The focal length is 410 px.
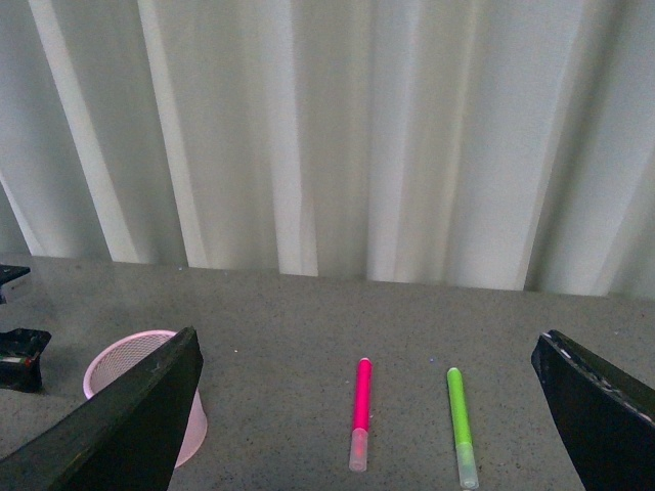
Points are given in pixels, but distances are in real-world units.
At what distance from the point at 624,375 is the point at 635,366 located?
50.5 cm

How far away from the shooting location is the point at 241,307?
1.902 feet

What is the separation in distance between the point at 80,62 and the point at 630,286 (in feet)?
2.75

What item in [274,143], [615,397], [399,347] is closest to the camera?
[615,397]

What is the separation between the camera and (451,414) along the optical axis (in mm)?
417

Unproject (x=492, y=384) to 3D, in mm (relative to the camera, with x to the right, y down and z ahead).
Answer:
(184, 149, 452)

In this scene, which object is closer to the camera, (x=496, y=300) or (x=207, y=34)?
(x=207, y=34)

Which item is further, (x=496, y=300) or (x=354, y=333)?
(x=496, y=300)

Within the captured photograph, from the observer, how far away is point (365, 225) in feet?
2.08

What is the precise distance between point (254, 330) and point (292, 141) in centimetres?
25.6

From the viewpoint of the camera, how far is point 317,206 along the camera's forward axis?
610 mm

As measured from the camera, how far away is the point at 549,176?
0.51 m

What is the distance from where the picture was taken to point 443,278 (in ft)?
2.16

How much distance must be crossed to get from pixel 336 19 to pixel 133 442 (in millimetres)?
529

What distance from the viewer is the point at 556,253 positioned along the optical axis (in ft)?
1.98

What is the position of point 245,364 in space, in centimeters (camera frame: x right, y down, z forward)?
(-9.9, 13.7, 48.7)

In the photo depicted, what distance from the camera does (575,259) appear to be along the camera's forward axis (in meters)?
0.58

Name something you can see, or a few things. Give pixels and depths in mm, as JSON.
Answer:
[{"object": "green marker", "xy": [461, 423], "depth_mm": 396}, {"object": "pale curtain", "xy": [328, 134], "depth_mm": 563}]
